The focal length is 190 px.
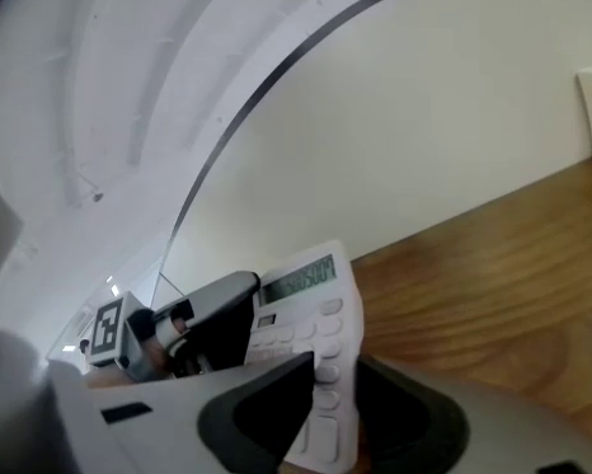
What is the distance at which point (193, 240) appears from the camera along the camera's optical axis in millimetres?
447

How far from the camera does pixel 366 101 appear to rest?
17.4 centimetres

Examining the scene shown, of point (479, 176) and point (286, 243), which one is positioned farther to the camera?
point (286, 243)

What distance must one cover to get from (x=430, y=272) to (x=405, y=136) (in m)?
0.146

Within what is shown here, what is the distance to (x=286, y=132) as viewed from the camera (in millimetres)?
231

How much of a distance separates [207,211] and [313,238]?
21.7 cm

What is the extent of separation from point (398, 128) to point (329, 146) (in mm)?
80

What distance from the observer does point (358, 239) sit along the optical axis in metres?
0.259

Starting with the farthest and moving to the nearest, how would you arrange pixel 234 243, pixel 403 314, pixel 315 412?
pixel 234 243 > pixel 403 314 > pixel 315 412

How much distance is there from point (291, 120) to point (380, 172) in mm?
124

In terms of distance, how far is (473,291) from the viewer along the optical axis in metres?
0.105

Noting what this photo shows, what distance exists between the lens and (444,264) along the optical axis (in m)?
0.147

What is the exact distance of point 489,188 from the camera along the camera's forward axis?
14.7cm

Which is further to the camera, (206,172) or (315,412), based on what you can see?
(206,172)

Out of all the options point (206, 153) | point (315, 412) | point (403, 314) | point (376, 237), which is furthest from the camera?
point (206, 153)

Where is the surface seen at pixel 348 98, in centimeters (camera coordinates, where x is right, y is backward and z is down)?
(4.9, -18.1, -15.1)

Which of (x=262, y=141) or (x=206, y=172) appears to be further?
(x=206, y=172)

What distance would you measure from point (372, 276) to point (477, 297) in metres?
0.124

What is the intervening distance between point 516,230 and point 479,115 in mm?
123

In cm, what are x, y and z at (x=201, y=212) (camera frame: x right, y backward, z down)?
(-19.0, -38.2, -5.0)

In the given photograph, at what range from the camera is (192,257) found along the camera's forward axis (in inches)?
19.39

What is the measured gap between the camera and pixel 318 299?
0.413 feet

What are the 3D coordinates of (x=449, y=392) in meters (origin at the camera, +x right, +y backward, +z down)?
(0.050, -0.040, 0.054)
